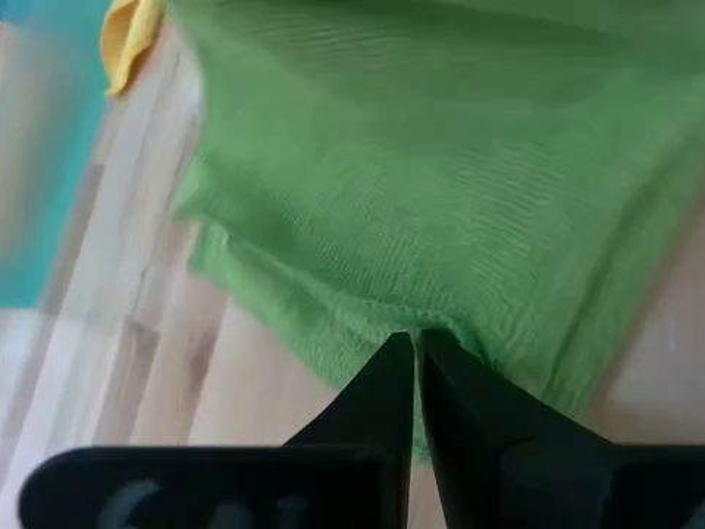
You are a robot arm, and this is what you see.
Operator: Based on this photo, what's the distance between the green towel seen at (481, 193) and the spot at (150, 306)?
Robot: The distance is about 0.173m.
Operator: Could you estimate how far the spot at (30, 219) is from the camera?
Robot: I'd estimate 0.335m.
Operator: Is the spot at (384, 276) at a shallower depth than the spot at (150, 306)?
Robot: yes
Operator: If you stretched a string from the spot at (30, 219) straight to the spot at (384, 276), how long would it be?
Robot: Best guess: 0.307m.
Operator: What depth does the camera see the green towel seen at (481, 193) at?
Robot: About 0.125m from the camera.
